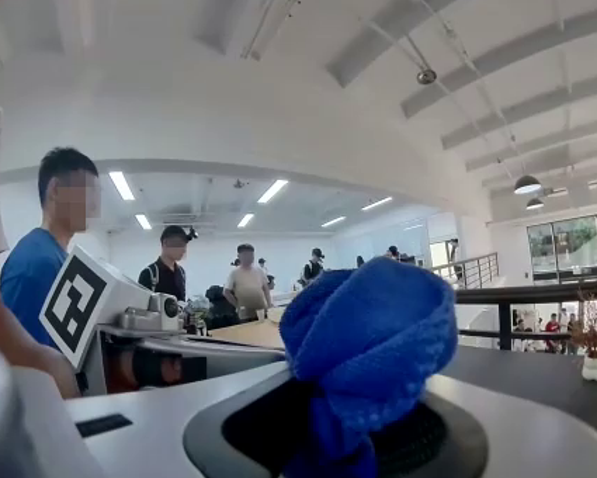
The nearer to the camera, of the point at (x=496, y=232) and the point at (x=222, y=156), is the point at (x=222, y=156).
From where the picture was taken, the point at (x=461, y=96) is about 2.5 meters away.
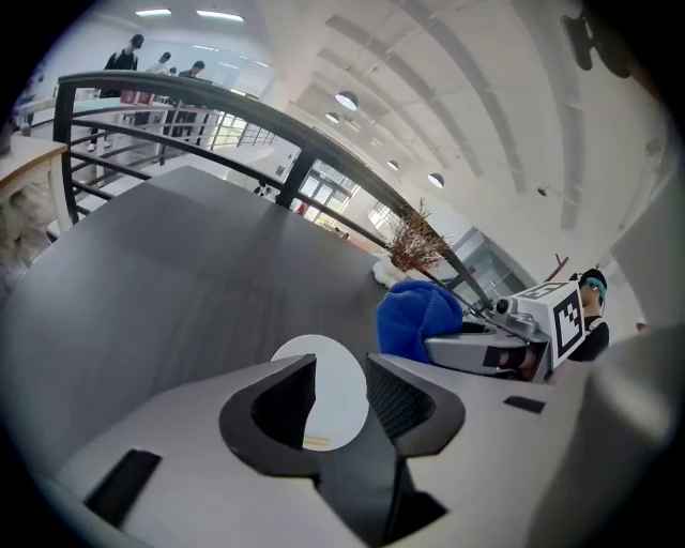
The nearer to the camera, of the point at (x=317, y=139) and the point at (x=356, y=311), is the point at (x=356, y=311).
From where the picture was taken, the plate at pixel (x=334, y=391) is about 0.2 meters away.
